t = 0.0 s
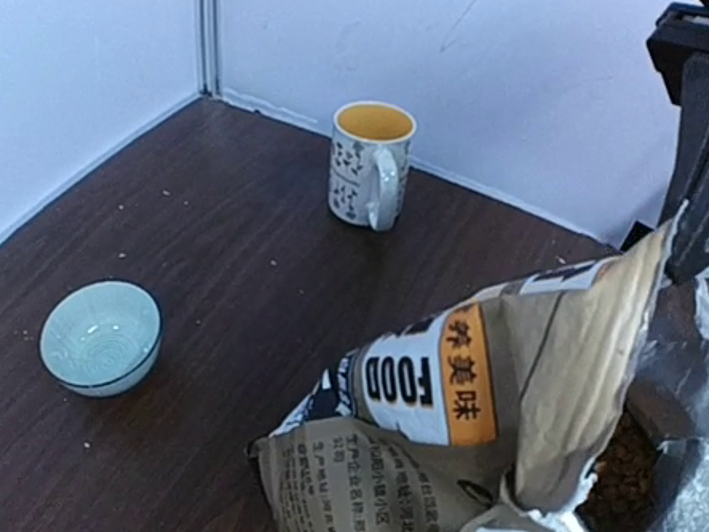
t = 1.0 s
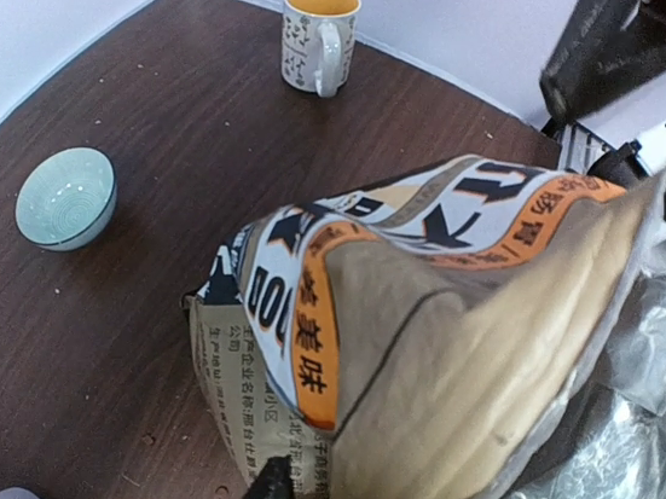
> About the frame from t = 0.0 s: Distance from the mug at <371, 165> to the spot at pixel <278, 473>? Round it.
The distance is about 13 inches.
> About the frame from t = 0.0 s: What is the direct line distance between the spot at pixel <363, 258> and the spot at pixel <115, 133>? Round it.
Roughly 17 inches.
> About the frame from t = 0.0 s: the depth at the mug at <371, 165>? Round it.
Roughly 21 inches.
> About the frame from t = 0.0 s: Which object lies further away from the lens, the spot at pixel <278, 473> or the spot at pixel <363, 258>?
The spot at pixel <363, 258> is farther.
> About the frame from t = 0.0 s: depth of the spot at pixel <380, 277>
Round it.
Estimated at 22 inches.
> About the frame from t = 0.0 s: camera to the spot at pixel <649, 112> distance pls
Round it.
22 inches, roughly.
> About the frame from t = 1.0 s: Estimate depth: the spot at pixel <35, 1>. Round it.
Maybe 16 inches.
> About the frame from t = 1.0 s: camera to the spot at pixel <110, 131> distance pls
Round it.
About 17 inches.
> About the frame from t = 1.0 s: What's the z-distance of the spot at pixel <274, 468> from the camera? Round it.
Its depth is about 3 inches.
